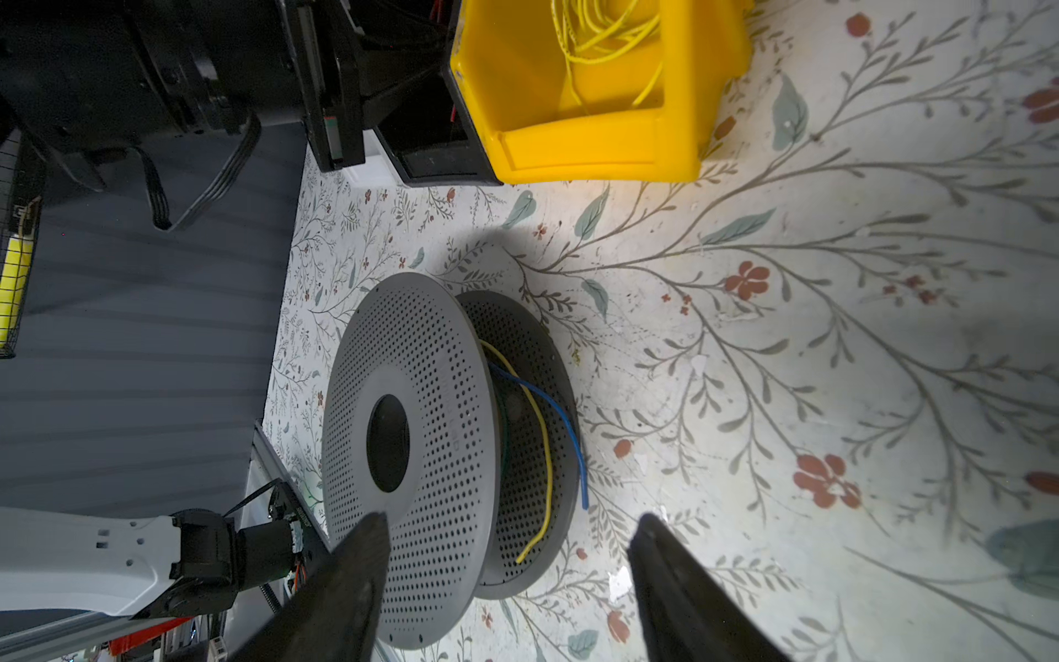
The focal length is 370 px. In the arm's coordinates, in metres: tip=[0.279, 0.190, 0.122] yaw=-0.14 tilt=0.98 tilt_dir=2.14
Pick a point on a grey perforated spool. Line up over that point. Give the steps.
Grey perforated spool: at (505, 325)
Spot straight below the gripper: (671, 476)
Offset right in the picture ~ -0.104 m
Offset up in the picture ~ 0.081 m
Picture right, in the arm's axes = (cos(yaw), sin(yaw)) = (cos(-0.14), sin(-0.14)) = (0.990, -0.140)
Picture up, in the arm's axes = (-sin(yaw), cos(yaw)) = (0.140, 0.990)
Move = offset right * picture right + offset up * picture up = -0.104 * (0.990, -0.140) + 0.081 * (0.140, 0.990) = (-0.092, 0.095) m
New position = tip + move = (0.279, 0.190) + (-0.092, 0.095) = (0.187, 0.285) m
Distance to move = sqrt((-0.092)**2 + 0.095**2) = 0.132 m
Lined up already (within 0.02 m)? 0.132 >= 0.02, so no
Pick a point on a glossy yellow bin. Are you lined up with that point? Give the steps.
Glossy yellow bin: at (549, 139)
Spot straight below the gripper: (671, 476)
Offset right in the picture ~ -0.029 m
Offset up in the picture ~ 0.155 m
Picture right, in the arm's axes = (cos(yaw), sin(yaw)) = (cos(-0.14), sin(-0.14)) = (0.990, -0.140)
Picture up, in the arm's axes = (-sin(yaw), cos(yaw)) = (0.140, 0.990)
Move = offset right * picture right + offset up * picture up = -0.029 * (0.990, -0.140) + 0.155 * (0.140, 0.990) = (-0.007, 0.158) m
New position = tip + move = (0.279, 0.190) + (-0.007, 0.158) = (0.272, 0.348) m
Distance to move = sqrt((-0.007)**2 + 0.158**2) = 0.158 m
Lined up (within 0.02 m)? 0.158 >= 0.02, so no
